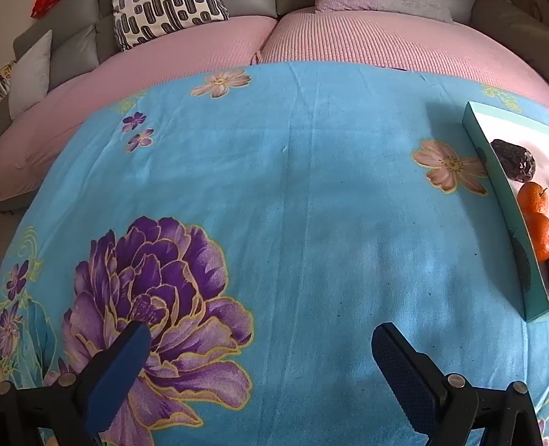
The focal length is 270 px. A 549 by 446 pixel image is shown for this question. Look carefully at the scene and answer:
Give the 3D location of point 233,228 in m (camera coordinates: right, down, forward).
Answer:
(-0.032, 0.004, 0.202)

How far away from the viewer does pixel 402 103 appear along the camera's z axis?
0.268 m

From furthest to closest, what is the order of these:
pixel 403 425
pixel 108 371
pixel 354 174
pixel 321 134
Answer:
pixel 321 134
pixel 354 174
pixel 403 425
pixel 108 371

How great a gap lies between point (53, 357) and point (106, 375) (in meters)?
0.193

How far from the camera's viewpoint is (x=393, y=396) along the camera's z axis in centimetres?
12.1

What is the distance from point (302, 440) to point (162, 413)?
9.1 cm

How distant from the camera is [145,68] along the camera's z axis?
49.2 centimetres

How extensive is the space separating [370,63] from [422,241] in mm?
355

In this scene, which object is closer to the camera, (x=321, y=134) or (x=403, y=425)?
(x=403, y=425)

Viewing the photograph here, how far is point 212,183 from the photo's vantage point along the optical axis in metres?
0.234

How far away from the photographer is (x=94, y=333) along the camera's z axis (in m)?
0.166

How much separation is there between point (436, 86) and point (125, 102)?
488mm

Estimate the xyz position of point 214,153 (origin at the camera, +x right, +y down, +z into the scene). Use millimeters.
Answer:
(-60, -71, 258)

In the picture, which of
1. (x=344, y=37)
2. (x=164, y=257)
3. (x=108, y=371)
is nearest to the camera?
(x=108, y=371)

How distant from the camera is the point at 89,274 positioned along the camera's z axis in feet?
0.640

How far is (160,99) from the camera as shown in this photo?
35.1cm

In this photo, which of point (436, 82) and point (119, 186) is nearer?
point (119, 186)

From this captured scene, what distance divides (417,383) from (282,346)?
9.7 centimetres

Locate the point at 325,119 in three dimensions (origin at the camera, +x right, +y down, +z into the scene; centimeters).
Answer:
(5.5, -10.9, 26.3)

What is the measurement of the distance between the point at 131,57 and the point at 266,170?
679 millimetres

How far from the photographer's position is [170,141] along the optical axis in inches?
11.11

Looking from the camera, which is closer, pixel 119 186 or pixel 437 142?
pixel 437 142

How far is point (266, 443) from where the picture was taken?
4.51 inches
